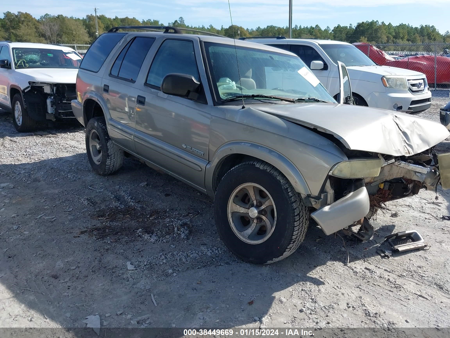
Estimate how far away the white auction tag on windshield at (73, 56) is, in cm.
971.9
